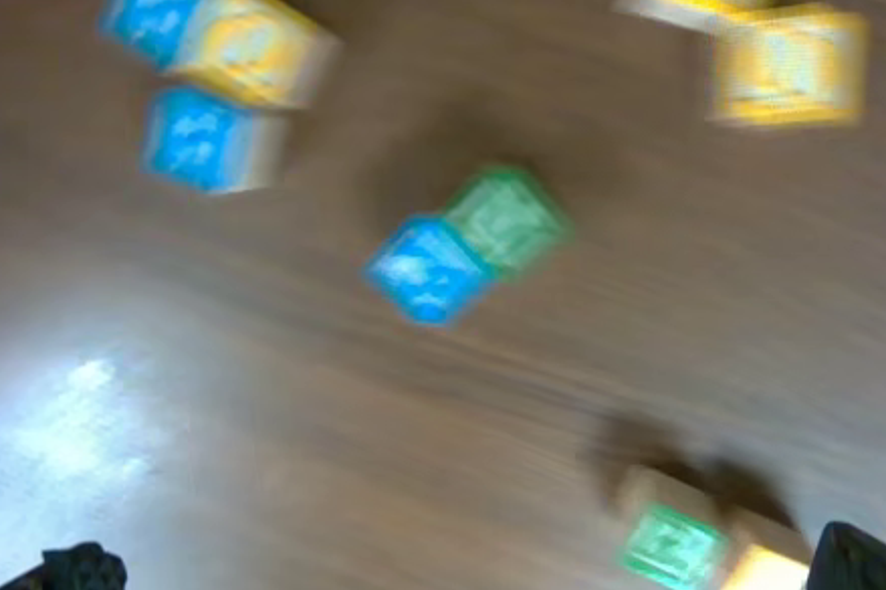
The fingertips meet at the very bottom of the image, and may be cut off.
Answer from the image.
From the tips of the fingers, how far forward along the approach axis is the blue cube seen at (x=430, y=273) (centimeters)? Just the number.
15.1
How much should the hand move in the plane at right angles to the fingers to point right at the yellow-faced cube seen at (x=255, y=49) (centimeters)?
left: 6.5 / up: 6.5
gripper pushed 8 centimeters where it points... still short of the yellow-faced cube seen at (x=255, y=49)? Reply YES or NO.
YES
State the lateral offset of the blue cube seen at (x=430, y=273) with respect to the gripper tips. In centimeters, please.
left: 0.5
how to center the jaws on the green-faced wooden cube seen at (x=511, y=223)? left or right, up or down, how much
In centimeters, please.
right: 2.3 / up: 1.1
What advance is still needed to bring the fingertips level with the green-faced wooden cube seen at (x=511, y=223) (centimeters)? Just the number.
14.9
